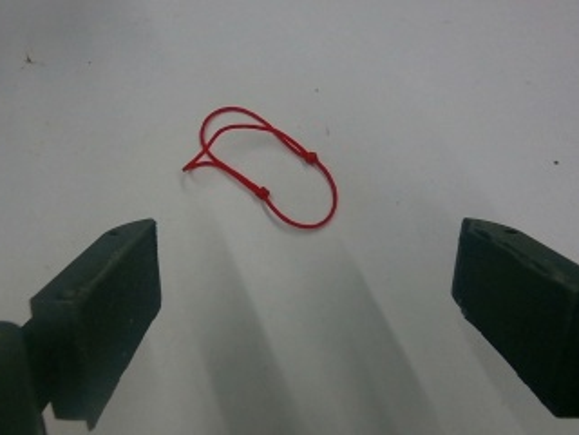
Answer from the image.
What distance is there between the spot at 111,267 and the spot at 447,144?
A: 39.4 centimetres
B: 68.0 centimetres
C: 22.9 centimetres
D: 13.3 centimetres
Answer:
D
What distance is there between the spot at 254,377 and the spot at 24,171?
A: 11.6 centimetres
B: 45.2 centimetres
C: 5.9 centimetres
D: 22.9 centimetres
Answer:
A
What distance is there between the spot at 174,397 and the spot at 51,234?
A: 7.2 centimetres
B: 3.8 centimetres
Answer:
A
Camera-wise, the spot at 447,144 or the spot at 174,397, which is closer?
A: the spot at 447,144
B: the spot at 174,397
Answer:
B
Estimate how far from the lens the spot at 254,377 is.
A: 5.7 centimetres
B: 11.8 centimetres
C: 24.2 centimetres
D: 49.8 centimetres
Answer:
B
Is the spot at 140,278 nearer to the point the photo was taken from than the spot at 24,171?
A: No
B: Yes
Answer:
B
From where the camera sits, does the spot at 51,234 lie nearer than the spot at 111,267?
A: No
B: Yes
Answer:
A
